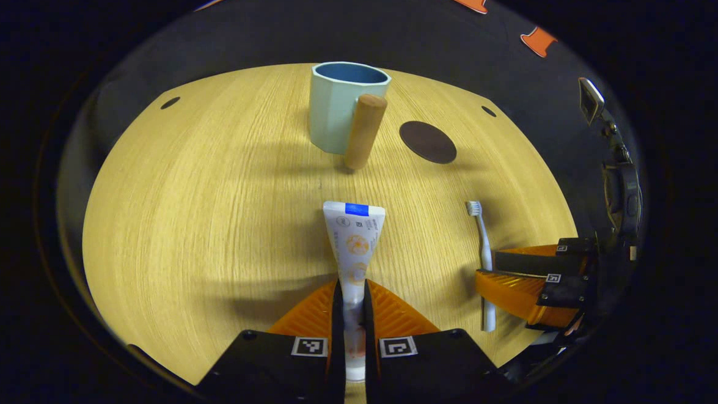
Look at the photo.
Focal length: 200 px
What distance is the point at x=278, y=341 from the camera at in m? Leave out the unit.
0.056
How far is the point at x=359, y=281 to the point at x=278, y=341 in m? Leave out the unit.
0.070
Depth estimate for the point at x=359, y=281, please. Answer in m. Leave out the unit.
0.117
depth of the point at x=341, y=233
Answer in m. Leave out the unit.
0.124
